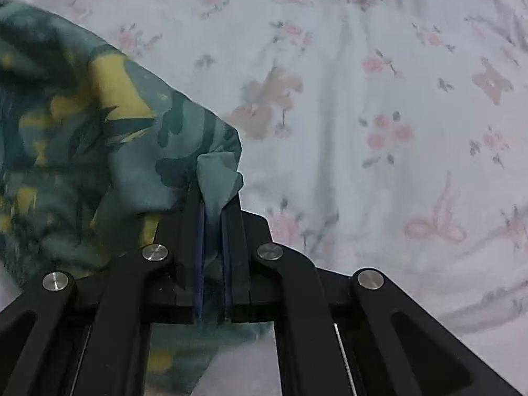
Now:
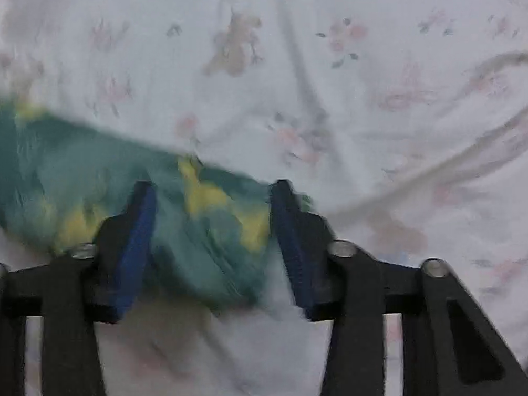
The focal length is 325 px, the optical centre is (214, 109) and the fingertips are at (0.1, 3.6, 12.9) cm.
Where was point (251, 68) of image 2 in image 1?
[274, 136]
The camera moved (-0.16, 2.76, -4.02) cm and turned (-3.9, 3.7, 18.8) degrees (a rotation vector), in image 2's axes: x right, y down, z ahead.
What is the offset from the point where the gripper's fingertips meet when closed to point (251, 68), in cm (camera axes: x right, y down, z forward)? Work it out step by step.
Same point in image 1: (274, 136)
Lens distortion: small
With the camera's turn undone = (274, 136) rotated by (3.9, -3.7, -18.8) degrees = (255, 97)
Shift in y = 97 − 68 = 29 px
Pixels from centre = 97 − 109 = -12 px
Depth = (focal length × move down − pixels from centre × move ahead) / shift = (325 × 2.76 − (-12) × (-4.02)) / 29 = (897 − 48.24) / 29 = 848.76 / 29 = 29.3 cm
Right of the camera ≈ 3.5 cm
Down from the camera ≈ -3.7 cm
From the fingertips = (right, down, depth) − fingertips = (3.5, -3.7, 29.3) − (0.1, 3.6, 12.9) = (3.4, -7.3, 16.4) cm
Between the fingers? no
